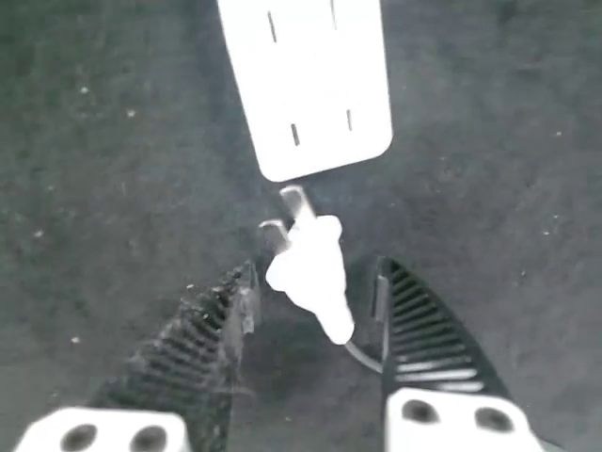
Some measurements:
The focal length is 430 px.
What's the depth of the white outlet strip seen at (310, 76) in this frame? ~8.5 cm.
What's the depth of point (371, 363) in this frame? ~14.9 cm.
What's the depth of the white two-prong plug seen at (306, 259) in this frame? ~11.8 cm.
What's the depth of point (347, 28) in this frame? ~8.3 cm.
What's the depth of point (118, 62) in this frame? ~9.6 cm.
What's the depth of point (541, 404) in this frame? ~17.8 cm.
